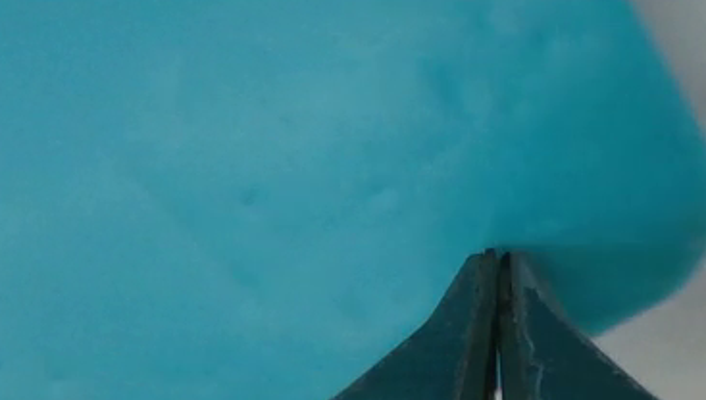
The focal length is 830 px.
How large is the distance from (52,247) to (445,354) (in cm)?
9.6

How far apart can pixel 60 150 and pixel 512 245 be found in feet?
0.27

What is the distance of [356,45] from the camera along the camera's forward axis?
5.55 inches

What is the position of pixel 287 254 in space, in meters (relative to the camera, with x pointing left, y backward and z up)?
(0.011, -0.157, -0.010)

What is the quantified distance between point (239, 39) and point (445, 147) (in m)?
0.04

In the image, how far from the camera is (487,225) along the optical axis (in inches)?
5.78

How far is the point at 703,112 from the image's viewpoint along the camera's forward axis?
193 mm

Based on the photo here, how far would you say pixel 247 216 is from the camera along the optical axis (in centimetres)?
15.6

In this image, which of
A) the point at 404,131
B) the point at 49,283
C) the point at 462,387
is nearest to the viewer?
the point at 462,387

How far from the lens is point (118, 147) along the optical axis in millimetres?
156

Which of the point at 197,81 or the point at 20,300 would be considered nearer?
the point at 197,81

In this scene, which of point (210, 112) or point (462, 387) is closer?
point (462, 387)

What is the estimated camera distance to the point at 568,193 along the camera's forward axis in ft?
0.47

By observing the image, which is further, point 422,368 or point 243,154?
point 243,154

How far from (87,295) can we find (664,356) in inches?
5.69

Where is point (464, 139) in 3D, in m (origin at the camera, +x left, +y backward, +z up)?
(-0.020, -0.143, 0.010)

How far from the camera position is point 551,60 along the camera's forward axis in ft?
0.44

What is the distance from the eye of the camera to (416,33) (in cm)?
13.8

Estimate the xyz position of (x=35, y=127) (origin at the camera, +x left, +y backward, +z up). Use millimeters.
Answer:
(54, -157, 13)

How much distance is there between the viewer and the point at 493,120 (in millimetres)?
140

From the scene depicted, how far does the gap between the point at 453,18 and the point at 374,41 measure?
1.4 cm

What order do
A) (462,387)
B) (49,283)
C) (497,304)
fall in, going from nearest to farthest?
(462,387) → (497,304) → (49,283)

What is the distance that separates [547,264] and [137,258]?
75mm
